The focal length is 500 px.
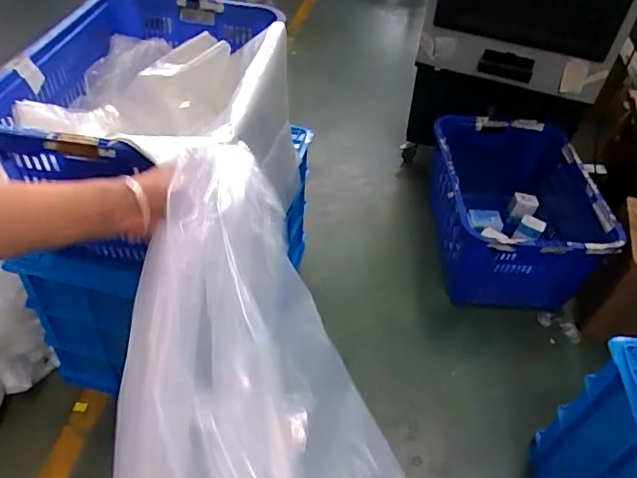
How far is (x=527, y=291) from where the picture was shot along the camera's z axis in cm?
170.5

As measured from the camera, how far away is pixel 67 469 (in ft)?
4.311

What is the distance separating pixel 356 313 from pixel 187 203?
4.418 ft

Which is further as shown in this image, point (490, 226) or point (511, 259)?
point (490, 226)

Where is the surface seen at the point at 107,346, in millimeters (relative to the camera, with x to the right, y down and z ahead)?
(-506, 258, 1209)

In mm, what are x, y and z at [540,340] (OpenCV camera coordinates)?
(745, 339, 1696)

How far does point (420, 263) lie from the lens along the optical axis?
1.920 metres

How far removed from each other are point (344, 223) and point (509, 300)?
65.4 centimetres

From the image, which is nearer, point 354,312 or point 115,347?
point 115,347

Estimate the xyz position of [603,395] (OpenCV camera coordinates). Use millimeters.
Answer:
(638, 350, 1138)

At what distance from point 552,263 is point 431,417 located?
1.993ft

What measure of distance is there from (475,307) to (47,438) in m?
1.387

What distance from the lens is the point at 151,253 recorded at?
480mm

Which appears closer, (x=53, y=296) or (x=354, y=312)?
(x=53, y=296)

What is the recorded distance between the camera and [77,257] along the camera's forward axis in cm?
109.7

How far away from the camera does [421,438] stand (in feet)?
4.731

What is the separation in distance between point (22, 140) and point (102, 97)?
428 mm

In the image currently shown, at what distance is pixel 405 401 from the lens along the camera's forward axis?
1.537 m

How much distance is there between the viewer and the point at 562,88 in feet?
6.165

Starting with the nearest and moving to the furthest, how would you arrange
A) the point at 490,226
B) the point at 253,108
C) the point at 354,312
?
the point at 253,108 < the point at 354,312 < the point at 490,226

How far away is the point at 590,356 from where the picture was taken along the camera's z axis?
5.445 ft

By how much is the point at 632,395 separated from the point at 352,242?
1.063 m

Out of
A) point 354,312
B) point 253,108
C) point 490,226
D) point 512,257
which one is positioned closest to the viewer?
point 253,108
